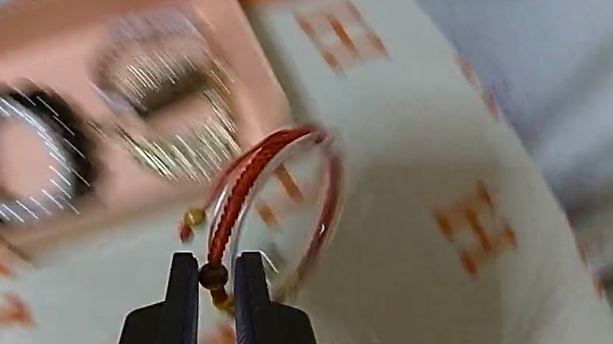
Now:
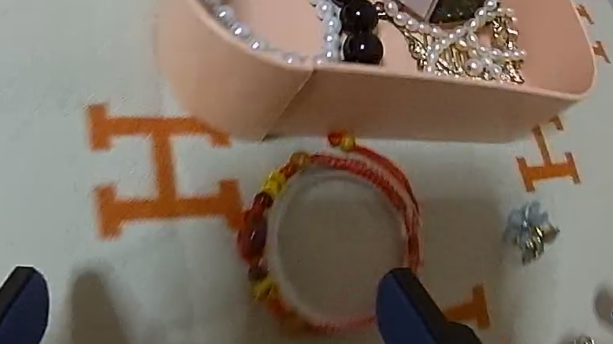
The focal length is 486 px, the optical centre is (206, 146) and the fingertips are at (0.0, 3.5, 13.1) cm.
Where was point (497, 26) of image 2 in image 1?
[207, 95]
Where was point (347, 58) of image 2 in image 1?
[72, 191]
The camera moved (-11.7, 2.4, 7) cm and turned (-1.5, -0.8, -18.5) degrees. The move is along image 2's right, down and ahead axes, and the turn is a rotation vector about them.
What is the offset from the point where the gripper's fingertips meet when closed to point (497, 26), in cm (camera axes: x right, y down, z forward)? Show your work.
Same point in image 1: (207, 95)
Lens distortion: too large to triangulate
Depth ≈ 18.8 cm
Right of the camera ≈ 13.3 cm
Down from the camera ≈ -5.5 cm
Offset = (right, down, depth) - fingertips = (13.3, -5.5, 18.8) - (0.0, 3.5, 13.1) = (13.3, -9.0, 5.7) cm
Is that point where the fingertips would close? no
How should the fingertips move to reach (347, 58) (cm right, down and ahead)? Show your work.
Same point in image 1: (72, 191)
Lens distortion: small
Without the rotation = (72, 191) rotated by (1.5, 0.8, 18.5) degrees = (74, 135)
Parallax in x = 74 - 347 = -273 px
Pixels from centre = 74 - 206 = -132 px
Depth = (focal length × move right - pixels from centre × move ahead) / parallax = (486 × (-11.7) - (-132) × 7) / (-273) = (-5686.2 - (-924)) / (-273) = -4762.2 / (-273) = 17.4 cm
Right of the camera ≈ 5.3 cm
Down from the camera ≈ -3.3 cm
Offset = (right, down, depth) - fingertips = (5.3, -3.3, 17.4) - (0.0, 3.5, 13.1) = (5.3, -6.8, 4.3) cm
Is that point where the fingertips would close? no
